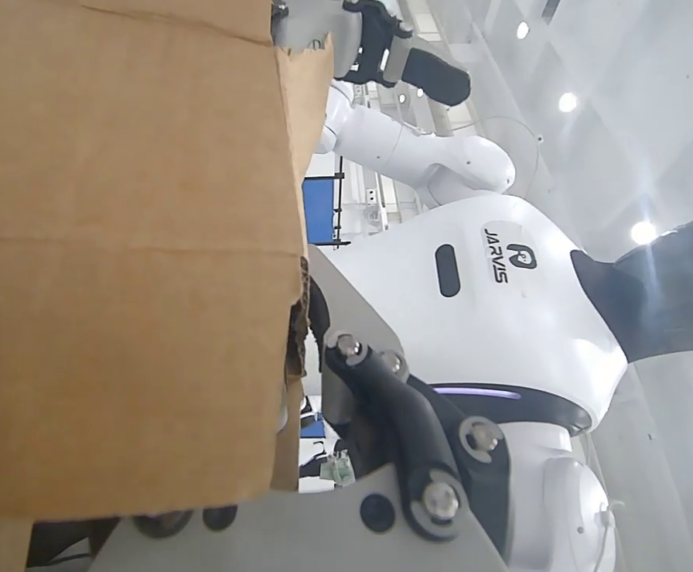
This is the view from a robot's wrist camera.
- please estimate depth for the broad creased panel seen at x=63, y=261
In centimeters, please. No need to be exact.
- 5 cm
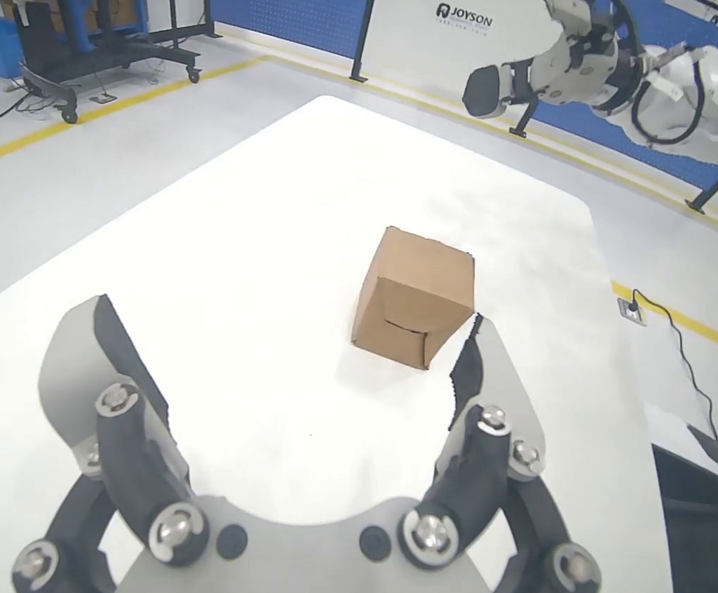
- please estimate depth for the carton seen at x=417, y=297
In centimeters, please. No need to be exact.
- 27 cm
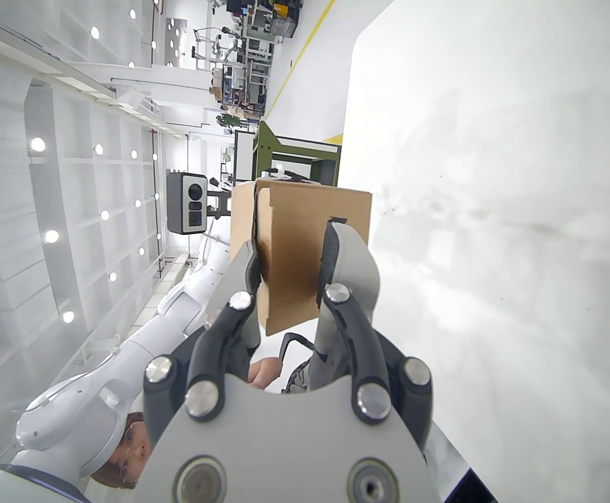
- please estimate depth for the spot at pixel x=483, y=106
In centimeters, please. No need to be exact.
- 22 cm
